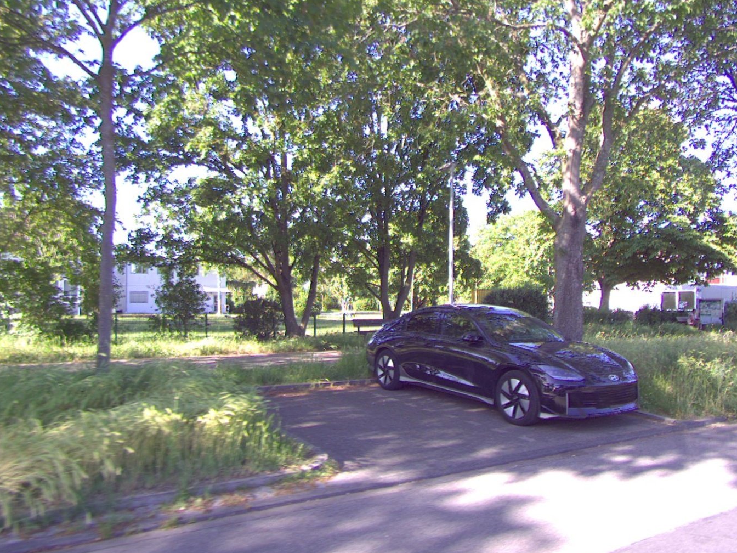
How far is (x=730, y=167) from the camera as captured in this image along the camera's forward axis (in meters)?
20.2

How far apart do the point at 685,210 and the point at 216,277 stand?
47.6 metres

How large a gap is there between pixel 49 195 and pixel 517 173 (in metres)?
10.9

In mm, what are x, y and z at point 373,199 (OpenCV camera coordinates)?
(128, -2274, 16891)

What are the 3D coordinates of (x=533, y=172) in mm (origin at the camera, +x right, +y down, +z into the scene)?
(3464, -2098, 11670)

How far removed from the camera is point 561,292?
10800mm

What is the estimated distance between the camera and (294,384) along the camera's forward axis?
30.1 ft

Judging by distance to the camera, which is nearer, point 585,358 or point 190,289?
point 585,358

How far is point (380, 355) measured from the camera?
9678 millimetres

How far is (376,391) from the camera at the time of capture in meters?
8.94

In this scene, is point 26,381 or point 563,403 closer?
point 26,381

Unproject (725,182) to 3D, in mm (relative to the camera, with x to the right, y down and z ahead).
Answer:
(12715, -3210, 20017)

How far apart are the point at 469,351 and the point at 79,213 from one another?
1253 cm

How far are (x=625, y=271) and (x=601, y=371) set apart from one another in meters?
24.9

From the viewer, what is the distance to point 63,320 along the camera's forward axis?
14.0 m

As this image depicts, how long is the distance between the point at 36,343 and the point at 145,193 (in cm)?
736

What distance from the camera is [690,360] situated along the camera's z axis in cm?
862

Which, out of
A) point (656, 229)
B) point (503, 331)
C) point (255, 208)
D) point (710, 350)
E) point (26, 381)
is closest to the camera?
point (26, 381)

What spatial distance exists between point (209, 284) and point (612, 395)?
6331cm

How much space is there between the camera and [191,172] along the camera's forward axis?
38.7 ft

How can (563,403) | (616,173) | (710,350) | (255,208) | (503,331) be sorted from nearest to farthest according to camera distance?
(563,403) < (503,331) < (710,350) < (255,208) < (616,173)

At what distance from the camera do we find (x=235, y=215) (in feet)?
48.9

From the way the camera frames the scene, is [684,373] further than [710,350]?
No
